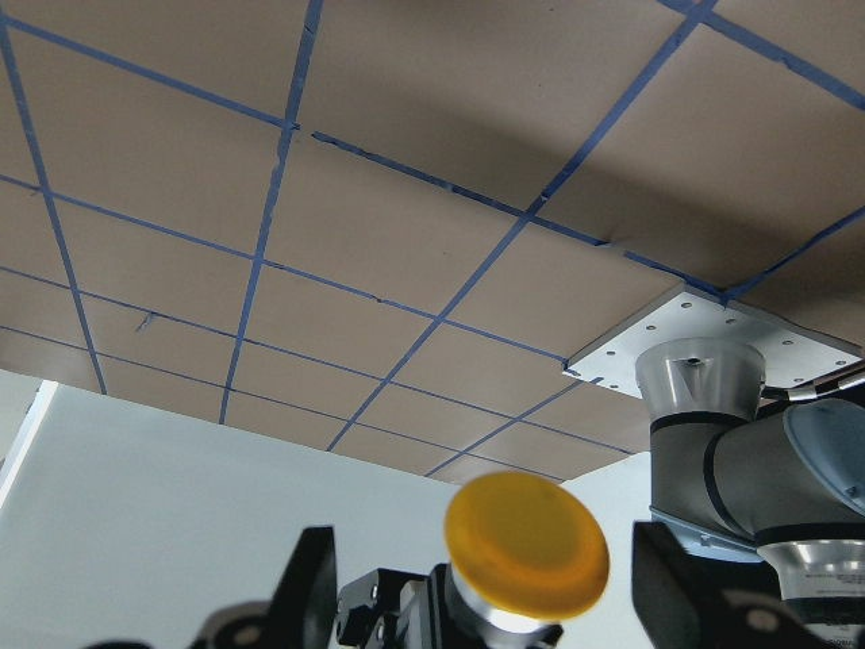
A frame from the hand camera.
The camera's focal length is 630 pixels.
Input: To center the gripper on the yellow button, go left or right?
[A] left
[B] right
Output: [B] right
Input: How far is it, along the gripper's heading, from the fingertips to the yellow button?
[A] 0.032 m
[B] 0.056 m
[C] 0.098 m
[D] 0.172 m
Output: [B] 0.056 m
